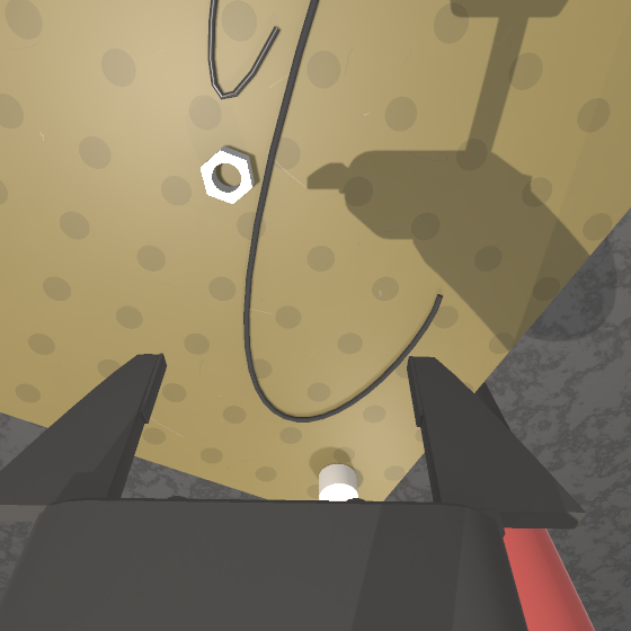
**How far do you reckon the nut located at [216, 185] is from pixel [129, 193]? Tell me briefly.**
0.069 m

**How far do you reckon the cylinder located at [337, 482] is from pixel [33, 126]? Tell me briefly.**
0.389 m

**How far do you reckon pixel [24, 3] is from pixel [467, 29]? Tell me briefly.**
0.275 m

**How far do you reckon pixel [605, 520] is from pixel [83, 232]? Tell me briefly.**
1.729 m

